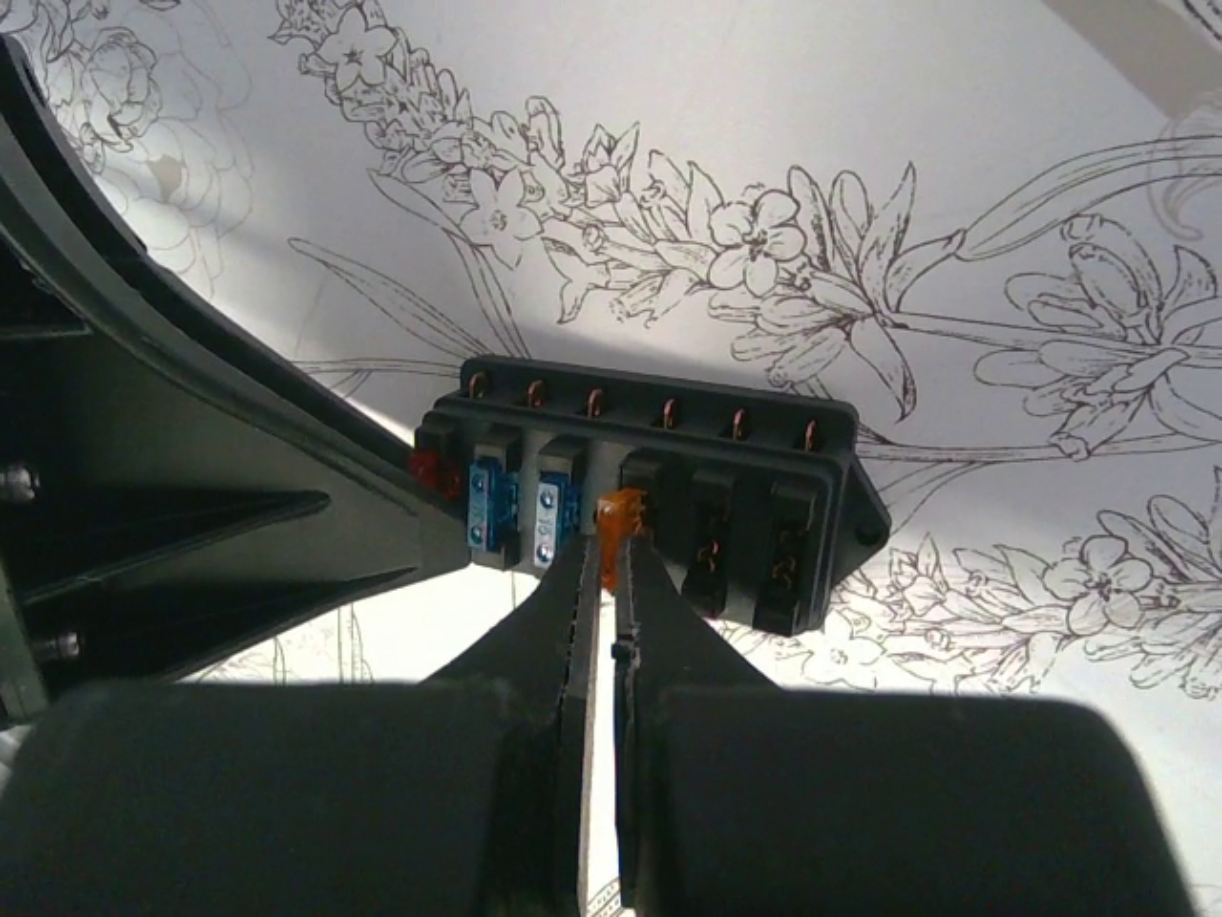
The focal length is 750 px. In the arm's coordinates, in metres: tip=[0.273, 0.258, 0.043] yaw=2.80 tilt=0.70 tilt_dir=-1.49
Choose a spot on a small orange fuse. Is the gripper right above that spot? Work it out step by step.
Small orange fuse: pixel (617, 520)
Spot straight below the gripper: (647, 498)
Error right in the picture: about 0.006 m (measured in the arm's xy plane; from this camera angle, the point appears left of the landing spot)
Error up in the picture: about 0.008 m (measured in the arm's xy plane; from this camera angle, the point appears below the landing spot)
Picture right, in the arm's axes = (cos(yaw), sin(yaw)) = (cos(2.80), sin(2.80)) = (-0.942, 0.335)
Picture up, in the arm's axes = (-sin(yaw), cos(yaw)) = (-0.335, -0.942)
Move = error right * picture right + error up * picture up = 0.006 * (-0.942, 0.335) + 0.008 * (-0.335, -0.942) = (-0.008, -0.006) m
Target = tip + move = (0.273, 0.258) + (-0.008, -0.006) = (0.265, 0.252) m
Distance to move = sqrt((-0.008)^2 + (-0.006)^2) = 0.010 m
Lined up (within 0.02 m)? 0.010 < 0.02, so yes
